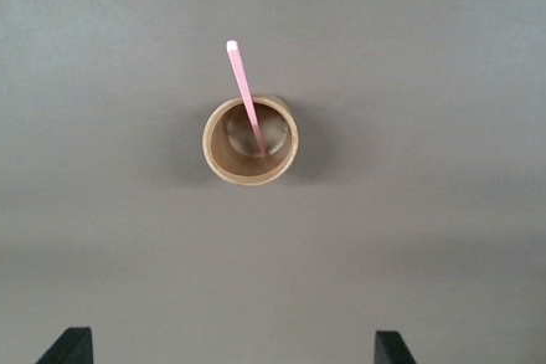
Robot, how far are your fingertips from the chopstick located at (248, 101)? 10.2 inches
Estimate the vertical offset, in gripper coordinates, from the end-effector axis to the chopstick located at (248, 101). up: 3.4 inches
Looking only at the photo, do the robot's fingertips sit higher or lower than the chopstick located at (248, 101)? lower
